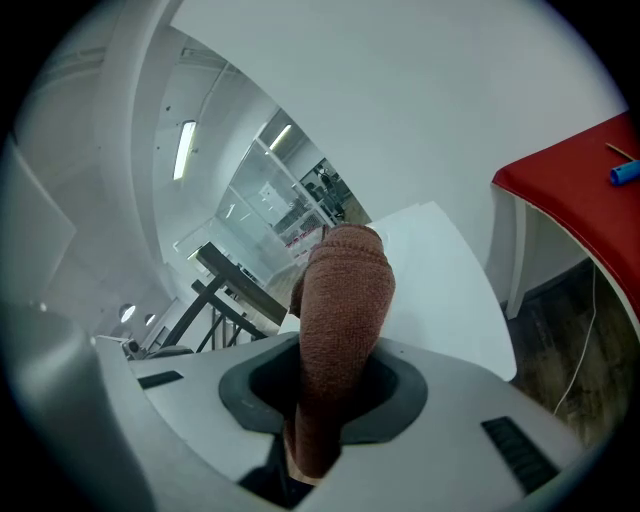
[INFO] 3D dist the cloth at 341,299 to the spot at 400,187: 0.403 m
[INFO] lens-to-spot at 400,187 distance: 0.355 m
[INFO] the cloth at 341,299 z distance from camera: 0.069 m
